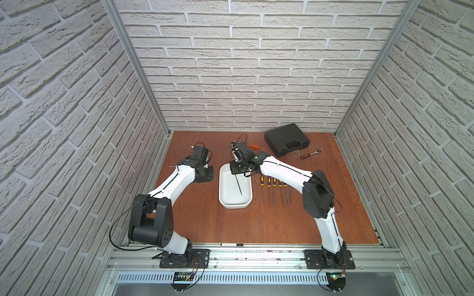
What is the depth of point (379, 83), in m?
0.894
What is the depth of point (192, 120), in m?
1.195
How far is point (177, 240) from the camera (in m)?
0.591
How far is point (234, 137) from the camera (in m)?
1.215
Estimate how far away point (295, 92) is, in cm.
103.8
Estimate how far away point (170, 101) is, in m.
1.086
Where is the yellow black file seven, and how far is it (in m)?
(262, 178), 0.993 m
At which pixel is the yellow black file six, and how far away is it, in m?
(269, 182), 0.983 m
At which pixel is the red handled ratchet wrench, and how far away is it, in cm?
(306, 156), 109.8 cm
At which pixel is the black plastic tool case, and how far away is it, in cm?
(282, 140), 112.7 cm
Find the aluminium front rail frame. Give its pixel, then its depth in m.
(235, 265), 0.763 m
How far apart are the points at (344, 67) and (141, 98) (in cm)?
108.2
